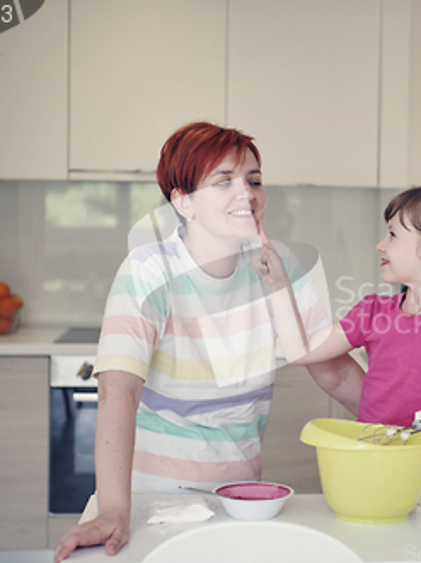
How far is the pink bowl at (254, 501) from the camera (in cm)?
120.1
